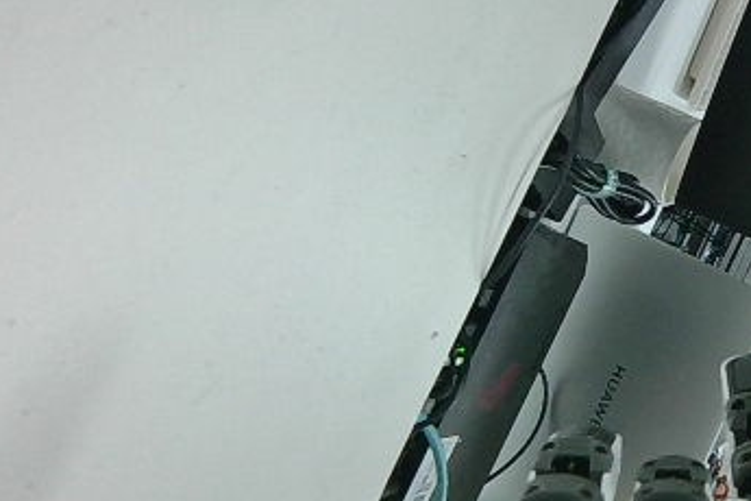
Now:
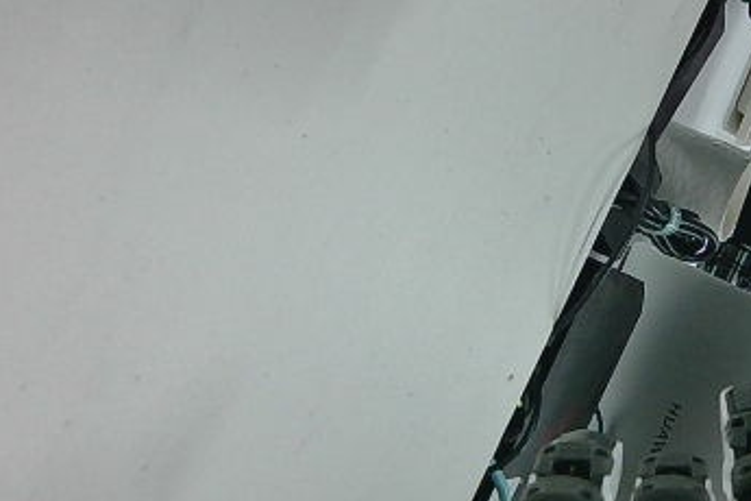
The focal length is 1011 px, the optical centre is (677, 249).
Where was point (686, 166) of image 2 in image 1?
[630, 130]
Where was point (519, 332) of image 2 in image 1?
[441, 290]
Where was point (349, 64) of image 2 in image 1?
[228, 14]
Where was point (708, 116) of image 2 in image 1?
[657, 81]
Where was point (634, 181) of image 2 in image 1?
[563, 141]
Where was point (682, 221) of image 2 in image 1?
[619, 183]
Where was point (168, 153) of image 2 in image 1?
[29, 98]
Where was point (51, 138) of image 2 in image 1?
out of view
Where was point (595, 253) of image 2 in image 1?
[531, 215]
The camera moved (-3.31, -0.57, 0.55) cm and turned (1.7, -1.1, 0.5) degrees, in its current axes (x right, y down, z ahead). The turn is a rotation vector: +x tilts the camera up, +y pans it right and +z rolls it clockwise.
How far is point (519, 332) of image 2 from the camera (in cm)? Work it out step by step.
Same point in image 1: (441, 290)
Lens distortion: small
With the camera's turn undone = (441, 290) rotated by (-1.7, 1.1, -0.5) degrees = (461, 322)
Shift in x = 461 - 519 = -58 px
Pixels from centre = 461 - 677 = -216 px
Depth = (focal length × move right - pixels from centre × move ahead) / shift = (1011 × (-3.31) - (-216) × 0.55) / (-58) = (-3346.41 - (-118.8)) / (-58) = -3227.61 / (-58) = 55.6 cm
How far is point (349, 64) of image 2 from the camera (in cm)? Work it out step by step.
Same point in image 1: (228, 14)
Lens distortion: small
With the camera's turn undone = (228, 14) rotated by (-1.7, 1.1, -0.5) degrees = (252, 51)
Shift in x = 252 - 349 = -97 px
Pixels from centre = 252 - 677 = -425 px
Depth = (focal length × move right - pixels from centre × move ahead) / shift = (1011 × (-3.31) - (-425) × 0.55) / (-97) = (-3346.41 - (-233.75)) / (-97) = -3112.66 / (-97) = 32.1 cm
